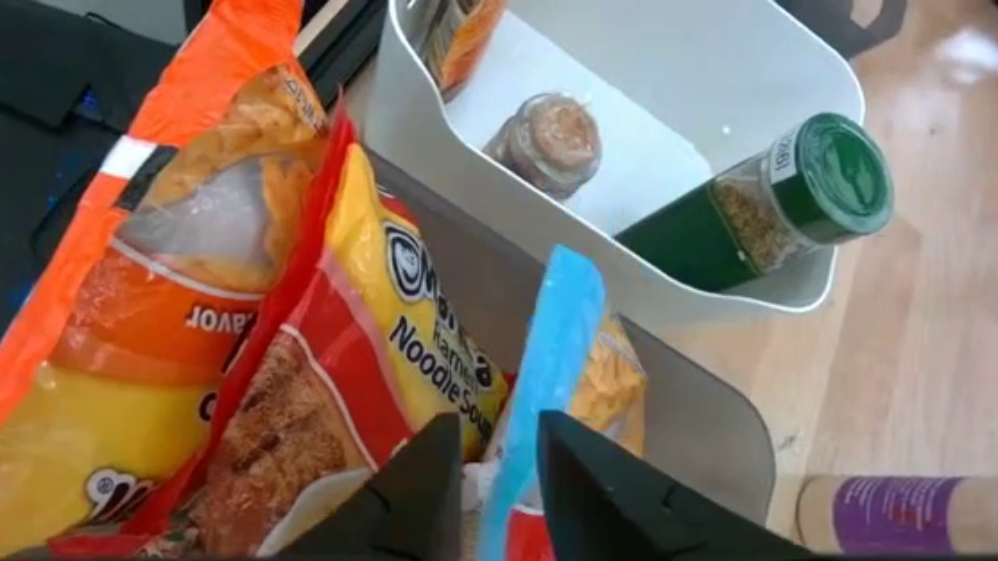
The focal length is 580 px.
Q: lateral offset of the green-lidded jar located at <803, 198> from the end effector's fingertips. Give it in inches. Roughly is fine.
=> Right 4in
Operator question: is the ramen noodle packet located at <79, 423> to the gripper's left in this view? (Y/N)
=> Y
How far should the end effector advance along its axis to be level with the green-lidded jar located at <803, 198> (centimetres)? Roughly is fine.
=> Approximately 9cm
